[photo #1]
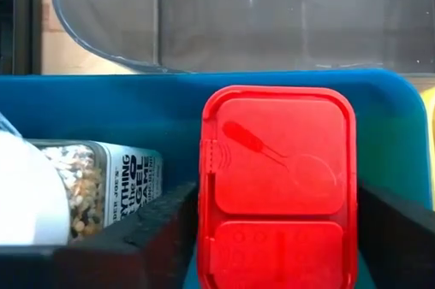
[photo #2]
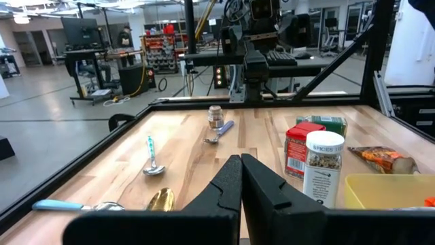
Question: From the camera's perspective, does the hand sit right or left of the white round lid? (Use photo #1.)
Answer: right

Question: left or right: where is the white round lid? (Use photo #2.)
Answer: right

